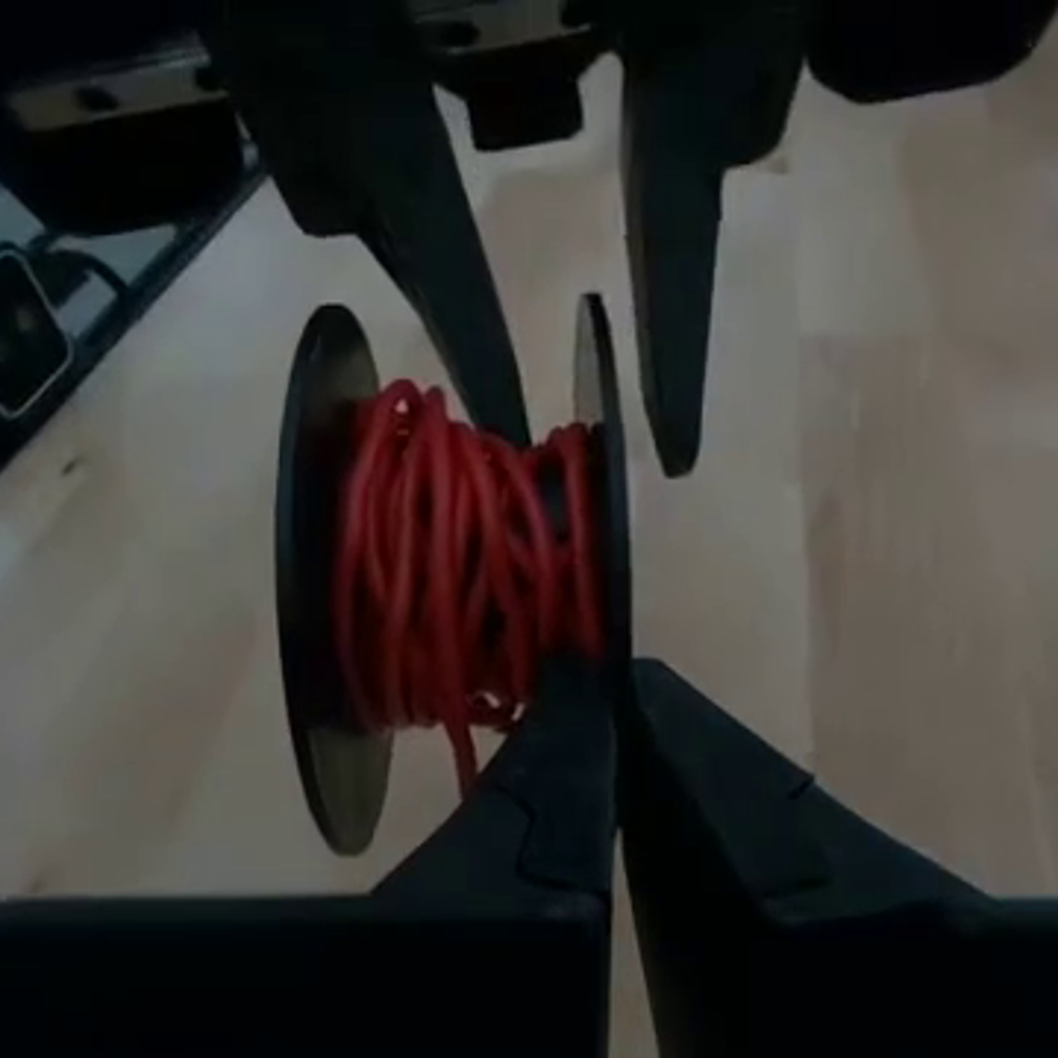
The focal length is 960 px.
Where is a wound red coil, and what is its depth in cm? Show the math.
Pixel: (465, 577)
Edges: (333, 586), (595, 586)
Size in the image = 595 - 333 = 262 px
Physical size ≈ 3.0 cm
Distance from the camera = focal length * physical size / size in the image = 960 * 3.0 / 262 = 11.0 cm
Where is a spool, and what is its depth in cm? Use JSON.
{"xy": [342, 753], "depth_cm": 11.4}
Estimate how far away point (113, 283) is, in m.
0.37
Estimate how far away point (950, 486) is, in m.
0.24
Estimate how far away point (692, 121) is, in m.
0.13
